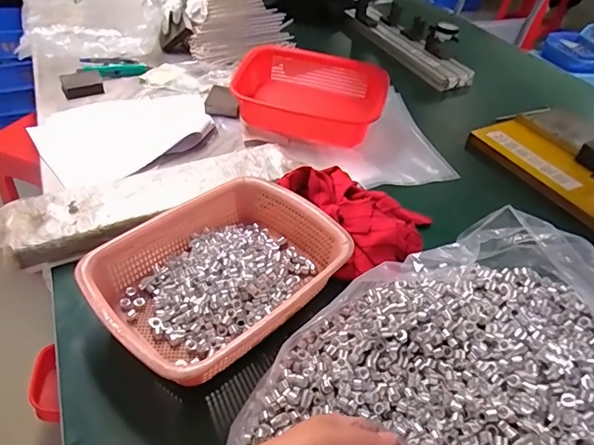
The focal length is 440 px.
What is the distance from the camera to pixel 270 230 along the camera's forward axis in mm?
649

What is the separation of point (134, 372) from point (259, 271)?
7.33 inches

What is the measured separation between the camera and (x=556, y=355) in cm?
44.2

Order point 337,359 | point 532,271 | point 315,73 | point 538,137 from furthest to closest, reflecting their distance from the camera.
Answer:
point 315,73
point 538,137
point 532,271
point 337,359

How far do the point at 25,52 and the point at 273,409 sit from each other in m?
1.063

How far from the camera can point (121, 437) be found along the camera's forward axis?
43.7 centimetres

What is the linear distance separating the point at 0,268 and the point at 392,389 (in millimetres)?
1545

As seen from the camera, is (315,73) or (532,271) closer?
(532,271)

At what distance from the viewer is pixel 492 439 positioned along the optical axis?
1.358ft

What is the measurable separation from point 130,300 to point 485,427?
1.364 feet

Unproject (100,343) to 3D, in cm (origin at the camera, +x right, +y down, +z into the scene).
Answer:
(-22.9, 14.1, 49.9)

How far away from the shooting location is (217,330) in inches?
19.77

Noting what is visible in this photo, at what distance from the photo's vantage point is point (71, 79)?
3.033 feet

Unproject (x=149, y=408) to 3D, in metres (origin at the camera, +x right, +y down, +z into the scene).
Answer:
(-0.159, 0.201, 0.462)

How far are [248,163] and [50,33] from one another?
69.9 cm

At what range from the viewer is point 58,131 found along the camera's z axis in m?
0.929

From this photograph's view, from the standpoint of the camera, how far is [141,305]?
53.3 centimetres

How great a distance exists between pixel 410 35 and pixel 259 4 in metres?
0.403

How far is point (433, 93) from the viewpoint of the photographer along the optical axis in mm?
1074

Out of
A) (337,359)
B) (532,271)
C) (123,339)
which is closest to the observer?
(123,339)

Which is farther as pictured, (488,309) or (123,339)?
(488,309)

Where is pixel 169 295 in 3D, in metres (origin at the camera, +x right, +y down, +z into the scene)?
(-0.157, 0.090, 0.535)

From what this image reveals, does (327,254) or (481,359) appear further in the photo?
(327,254)
